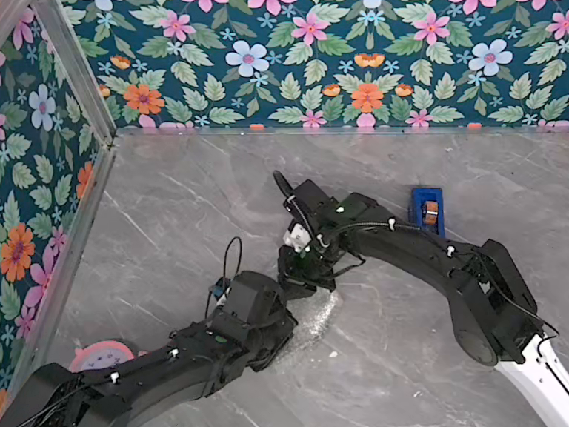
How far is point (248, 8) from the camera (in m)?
1.034
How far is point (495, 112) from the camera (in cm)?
123.5
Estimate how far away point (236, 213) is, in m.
1.090
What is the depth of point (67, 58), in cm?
107.9
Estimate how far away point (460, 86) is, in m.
1.179
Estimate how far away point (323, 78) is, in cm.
115.6
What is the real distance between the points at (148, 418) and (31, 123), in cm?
68.2
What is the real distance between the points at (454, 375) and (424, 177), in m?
0.416
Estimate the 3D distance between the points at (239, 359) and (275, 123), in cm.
67.5
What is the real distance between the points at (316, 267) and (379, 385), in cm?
21.7
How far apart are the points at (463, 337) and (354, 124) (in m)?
0.700
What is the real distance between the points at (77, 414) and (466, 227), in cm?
77.0
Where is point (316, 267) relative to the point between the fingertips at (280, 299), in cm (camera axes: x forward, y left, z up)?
-9.1, -6.8, 7.1
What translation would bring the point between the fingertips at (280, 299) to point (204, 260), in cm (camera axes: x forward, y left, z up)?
6.4, 15.1, 5.9
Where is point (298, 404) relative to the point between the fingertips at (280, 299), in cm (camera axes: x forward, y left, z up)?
-10.1, -3.9, -14.5
